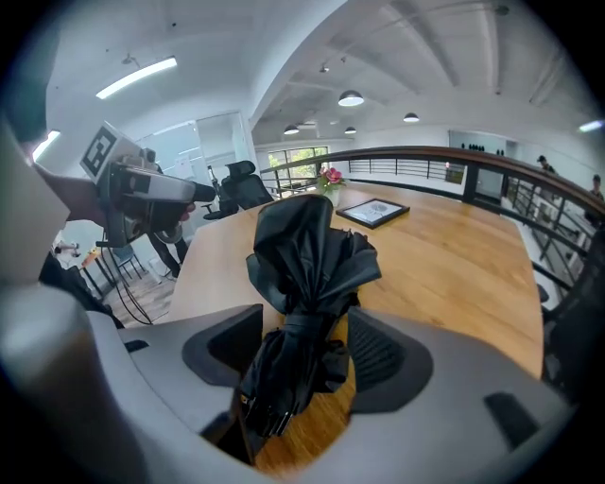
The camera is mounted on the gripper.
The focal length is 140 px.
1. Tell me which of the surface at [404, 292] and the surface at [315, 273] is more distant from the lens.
the surface at [404, 292]
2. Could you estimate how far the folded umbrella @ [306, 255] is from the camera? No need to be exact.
about 14 cm
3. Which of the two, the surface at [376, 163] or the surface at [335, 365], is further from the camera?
the surface at [376, 163]
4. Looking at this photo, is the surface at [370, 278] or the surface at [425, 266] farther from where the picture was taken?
the surface at [425, 266]
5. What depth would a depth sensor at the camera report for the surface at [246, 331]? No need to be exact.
about 7 cm
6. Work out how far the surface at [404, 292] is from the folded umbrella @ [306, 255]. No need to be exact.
about 16 cm
